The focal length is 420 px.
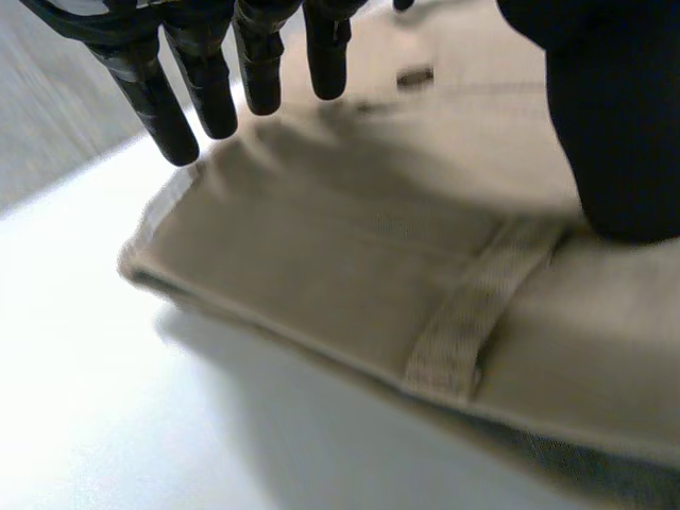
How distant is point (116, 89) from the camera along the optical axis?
1.798 ft

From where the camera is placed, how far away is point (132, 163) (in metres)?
0.45

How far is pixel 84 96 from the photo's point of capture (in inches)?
20.80

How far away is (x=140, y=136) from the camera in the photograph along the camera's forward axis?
1.901ft

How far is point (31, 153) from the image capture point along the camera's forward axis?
1.669ft

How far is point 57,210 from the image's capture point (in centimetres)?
40.3

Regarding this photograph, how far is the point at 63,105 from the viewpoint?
0.52 metres

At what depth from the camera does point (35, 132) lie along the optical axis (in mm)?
506

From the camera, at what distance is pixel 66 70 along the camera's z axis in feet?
1.67
